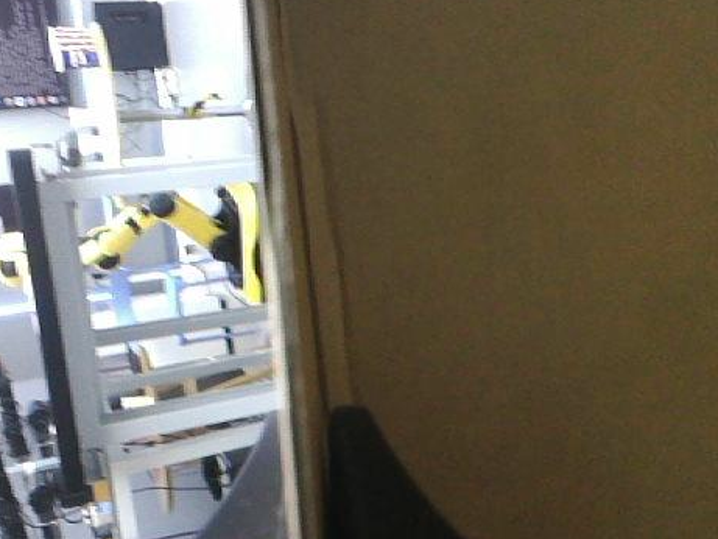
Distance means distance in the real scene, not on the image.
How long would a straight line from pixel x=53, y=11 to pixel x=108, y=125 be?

Just about 1053 mm.

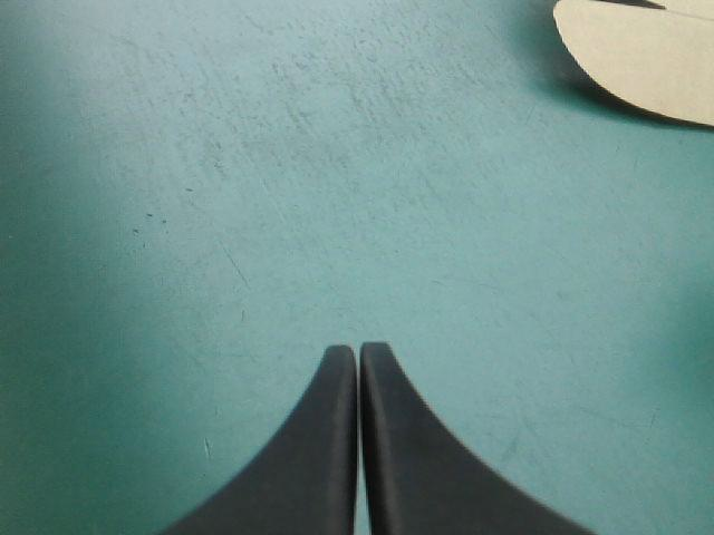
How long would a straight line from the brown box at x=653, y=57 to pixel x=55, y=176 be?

Just about 451 mm.

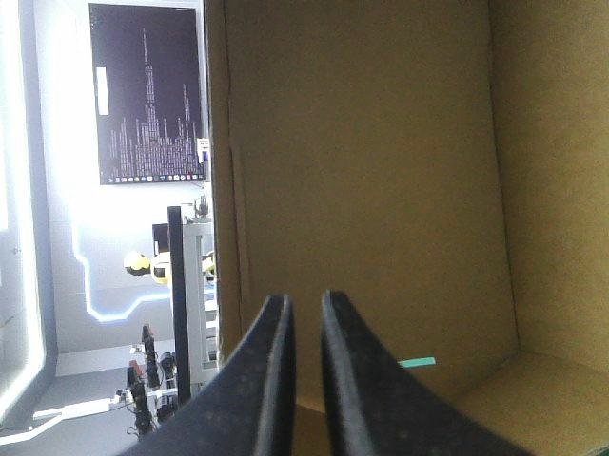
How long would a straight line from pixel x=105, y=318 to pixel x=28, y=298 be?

Just about 690 mm.

